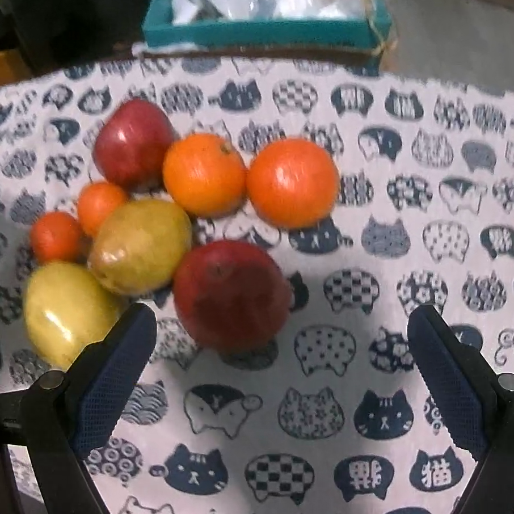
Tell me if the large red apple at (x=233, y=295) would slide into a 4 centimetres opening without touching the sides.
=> no
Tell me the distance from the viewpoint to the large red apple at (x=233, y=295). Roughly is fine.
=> 19 centimetres
